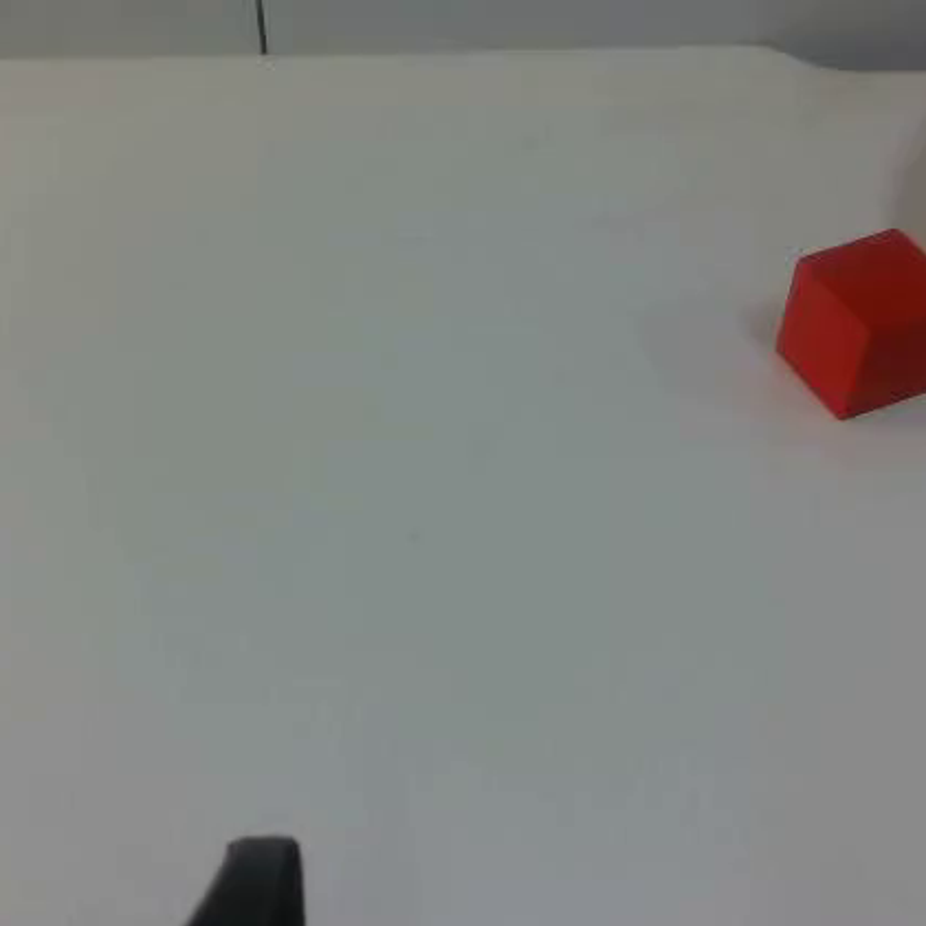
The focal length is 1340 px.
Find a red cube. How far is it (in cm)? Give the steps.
Pixel: (872, 324)
Endpoints: (847, 244), (899, 400)
Span in pixels = √((899 - 847)² + (400 - 244)²) = 164 px
Physical span ≈ 6.6 cm
Distance from the camera = focal length · physical span / span in pixels = 1340 · 6.6 / 164 = 53.9 cm
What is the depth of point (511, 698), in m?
0.463
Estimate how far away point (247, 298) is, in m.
0.614
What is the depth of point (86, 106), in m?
0.726
